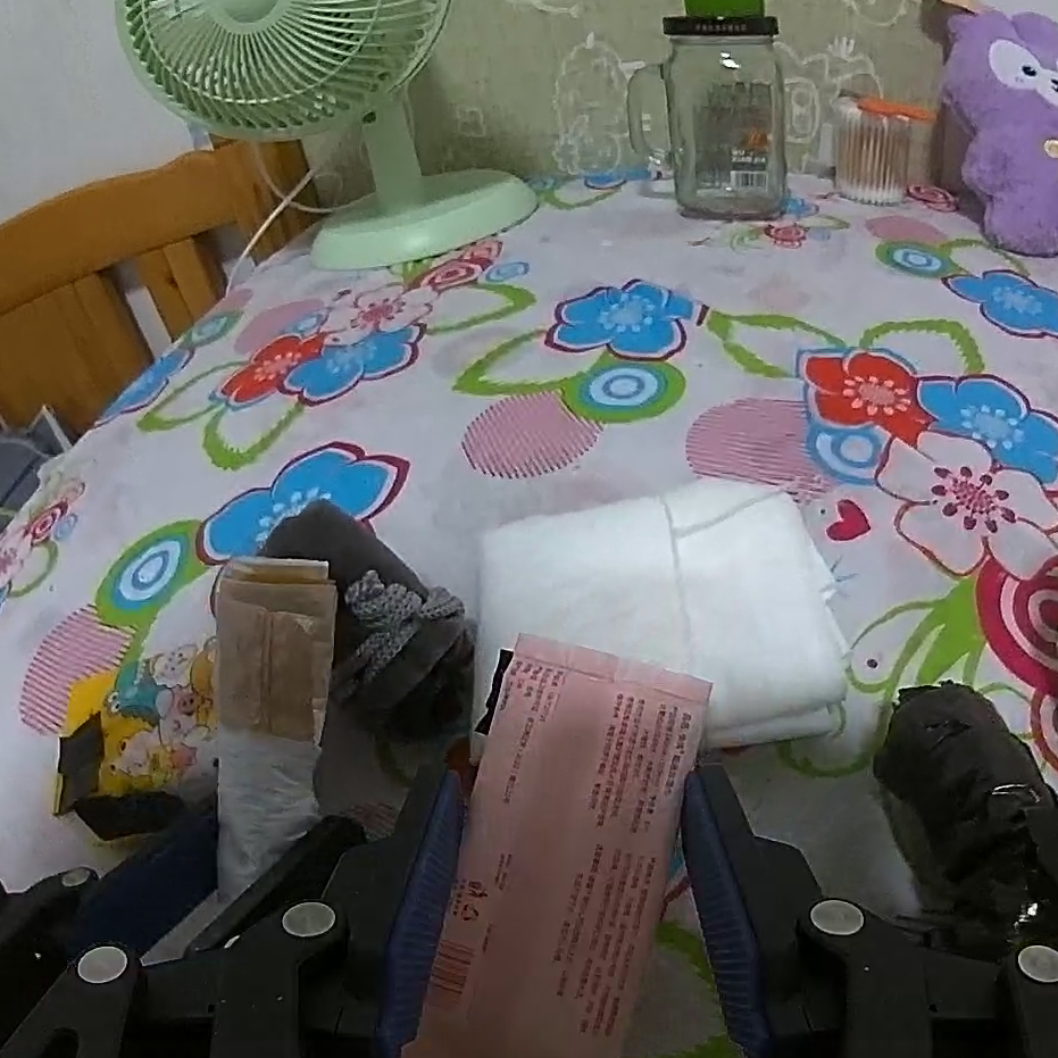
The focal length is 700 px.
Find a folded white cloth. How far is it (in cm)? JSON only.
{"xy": [691, 605], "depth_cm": 16.5}
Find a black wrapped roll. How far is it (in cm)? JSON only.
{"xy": [975, 798], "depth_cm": 11.2}
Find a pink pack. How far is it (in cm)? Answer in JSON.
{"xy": [577, 832], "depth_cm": 11.8}
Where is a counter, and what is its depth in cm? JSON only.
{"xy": [600, 423], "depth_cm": 25.9}
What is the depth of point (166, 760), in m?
0.15
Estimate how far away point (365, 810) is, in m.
0.17
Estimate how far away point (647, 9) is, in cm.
39.2
